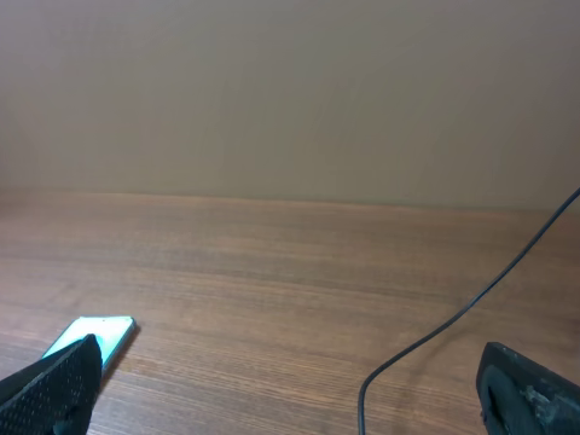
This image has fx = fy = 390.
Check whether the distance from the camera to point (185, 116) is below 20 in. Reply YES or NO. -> NO
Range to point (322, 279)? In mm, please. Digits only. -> 448
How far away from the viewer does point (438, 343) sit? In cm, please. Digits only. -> 34.5
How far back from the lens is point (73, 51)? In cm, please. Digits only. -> 65.5
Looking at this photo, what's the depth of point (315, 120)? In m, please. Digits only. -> 0.593
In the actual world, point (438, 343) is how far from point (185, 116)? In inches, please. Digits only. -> 20.2
